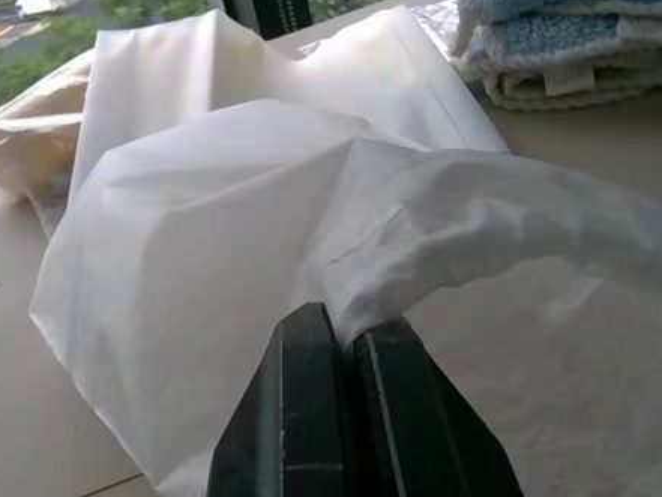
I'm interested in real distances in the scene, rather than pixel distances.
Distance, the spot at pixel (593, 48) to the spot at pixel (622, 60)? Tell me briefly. Just about 18 millimetres.
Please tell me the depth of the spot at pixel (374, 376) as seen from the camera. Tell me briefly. Looks like 69 millimetres.
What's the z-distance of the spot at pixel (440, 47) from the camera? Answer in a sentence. It's roughly 373 millimetres from the lens.
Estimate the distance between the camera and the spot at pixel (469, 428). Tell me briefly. Roughly 66 millimetres.
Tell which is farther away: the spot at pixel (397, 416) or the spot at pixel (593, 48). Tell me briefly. The spot at pixel (593, 48).
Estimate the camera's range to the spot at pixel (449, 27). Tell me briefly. Approximately 395 millimetres.
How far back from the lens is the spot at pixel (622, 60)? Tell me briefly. Maybe 305 millimetres.
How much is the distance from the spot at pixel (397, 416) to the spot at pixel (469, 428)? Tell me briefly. Around 8 millimetres, point to point.
